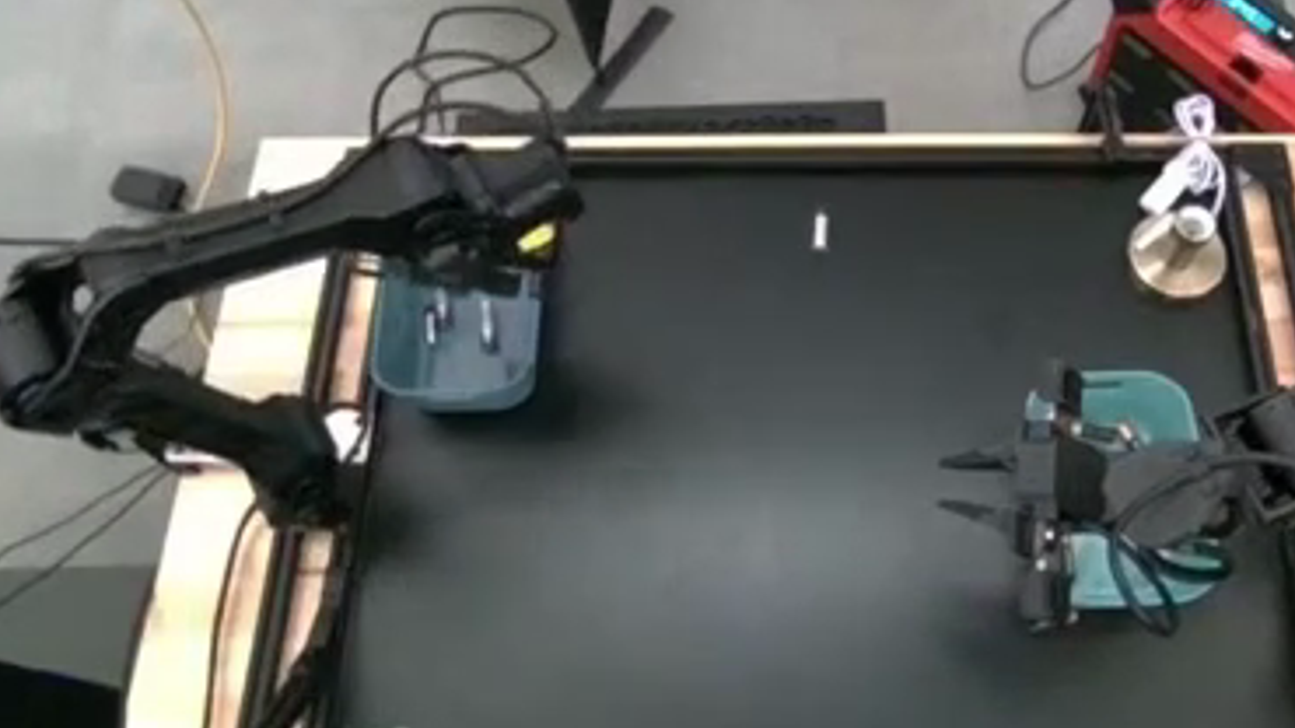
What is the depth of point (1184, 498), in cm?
65.1
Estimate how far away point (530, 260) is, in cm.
93.1
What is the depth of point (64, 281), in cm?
70.3
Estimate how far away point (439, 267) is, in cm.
81.0
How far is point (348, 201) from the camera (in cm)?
73.1
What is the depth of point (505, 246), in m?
0.940
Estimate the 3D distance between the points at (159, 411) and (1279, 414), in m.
0.748
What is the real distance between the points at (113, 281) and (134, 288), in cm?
1.2
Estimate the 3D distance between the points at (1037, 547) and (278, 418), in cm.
60.6
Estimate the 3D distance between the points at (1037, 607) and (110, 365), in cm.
60.5
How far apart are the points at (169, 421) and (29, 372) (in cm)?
13.0
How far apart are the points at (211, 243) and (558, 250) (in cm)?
29.5
